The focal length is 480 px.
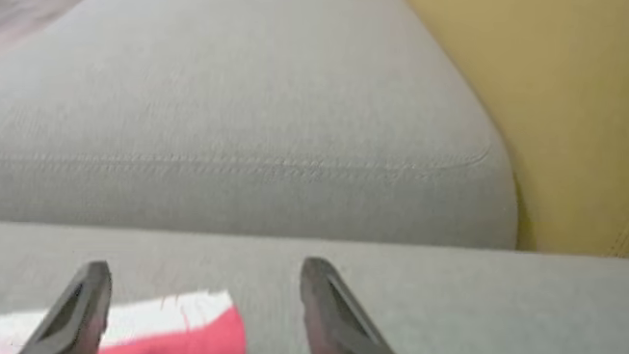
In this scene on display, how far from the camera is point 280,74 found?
43.8 cm

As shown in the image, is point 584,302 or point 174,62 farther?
point 174,62

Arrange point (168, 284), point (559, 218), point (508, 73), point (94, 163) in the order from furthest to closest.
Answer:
point (508, 73) > point (559, 218) > point (94, 163) > point (168, 284)

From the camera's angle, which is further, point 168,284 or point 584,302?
point 584,302

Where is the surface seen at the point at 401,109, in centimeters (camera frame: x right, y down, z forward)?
(6.6, -5.2, 41.6)

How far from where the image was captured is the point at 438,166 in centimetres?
38.3

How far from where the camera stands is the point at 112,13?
0.609m

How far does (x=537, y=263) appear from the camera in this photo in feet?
0.767

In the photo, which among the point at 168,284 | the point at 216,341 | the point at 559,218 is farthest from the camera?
the point at 559,218

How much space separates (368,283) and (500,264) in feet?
0.206

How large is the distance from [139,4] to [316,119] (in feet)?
1.273

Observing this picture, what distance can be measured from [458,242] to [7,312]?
1.042 feet

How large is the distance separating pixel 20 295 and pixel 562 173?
38.1 centimetres

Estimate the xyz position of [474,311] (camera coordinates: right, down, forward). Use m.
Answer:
(0.059, 0.051, 0.192)

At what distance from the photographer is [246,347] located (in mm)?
151

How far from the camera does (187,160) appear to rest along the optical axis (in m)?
0.362

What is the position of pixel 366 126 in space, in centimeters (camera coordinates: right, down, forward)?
(3.7, -3.7, 39.2)

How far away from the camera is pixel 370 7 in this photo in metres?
0.674

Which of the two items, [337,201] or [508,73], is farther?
[508,73]

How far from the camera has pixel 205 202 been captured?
35.7 cm

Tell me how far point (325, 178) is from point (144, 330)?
228 mm

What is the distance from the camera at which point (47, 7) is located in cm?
229.6

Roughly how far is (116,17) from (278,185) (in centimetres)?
37.9
